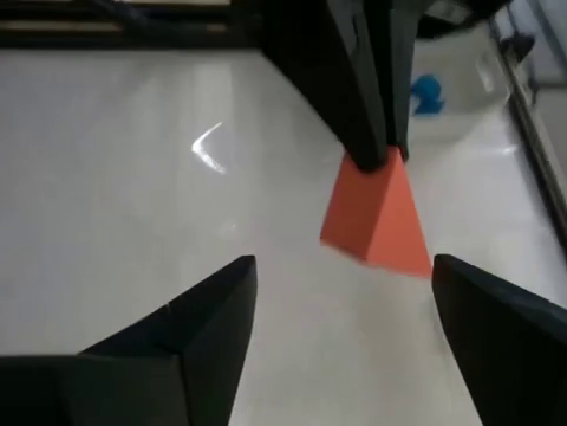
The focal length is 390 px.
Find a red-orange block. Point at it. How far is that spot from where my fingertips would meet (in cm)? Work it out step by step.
Where the fingertips would meet: pixel (354, 277), depth ≈ 10.9 cm
Red-orange block: pixel (371, 226), depth ≈ 13.2 cm
Forward = object depth - fingertip depth = 13.2 - 10.9 = 2.3 cm
Right of the fingertips ≈ 0.8 cm
Down from the fingertips ≈ -1.3 cm
Straight-line distance = √(forward² + right² + down²) = √(2.3² + 0.8² + (-1.3)²) = 2.8 cm
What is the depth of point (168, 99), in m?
0.490
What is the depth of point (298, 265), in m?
0.425
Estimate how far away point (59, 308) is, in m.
0.379
